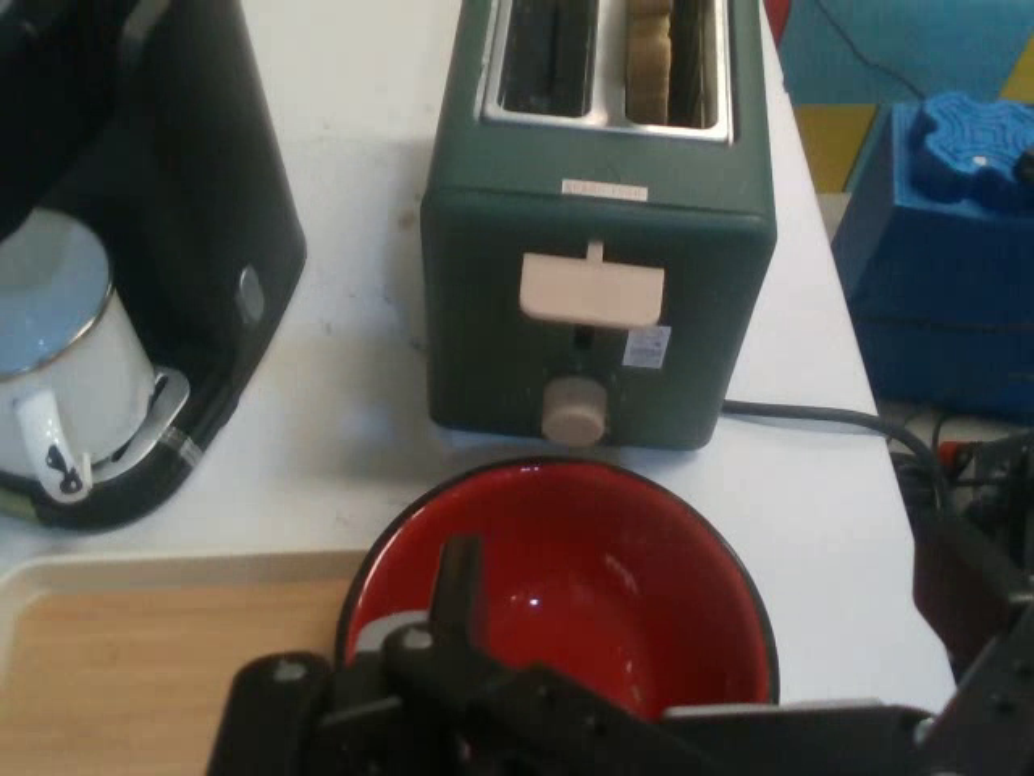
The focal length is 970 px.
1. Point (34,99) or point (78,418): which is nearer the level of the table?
It's point (78,418).
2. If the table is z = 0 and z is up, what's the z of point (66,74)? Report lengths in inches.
Its height is 7.3 inches.
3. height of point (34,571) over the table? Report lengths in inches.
Its height is 0.6 inches.
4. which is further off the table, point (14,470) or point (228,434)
Point (14,470) is higher.
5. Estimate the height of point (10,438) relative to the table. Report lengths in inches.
It's 2.6 inches up.
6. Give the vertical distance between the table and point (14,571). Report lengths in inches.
It's 0.7 inches up.
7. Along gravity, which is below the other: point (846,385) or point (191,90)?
Point (846,385) is lower.
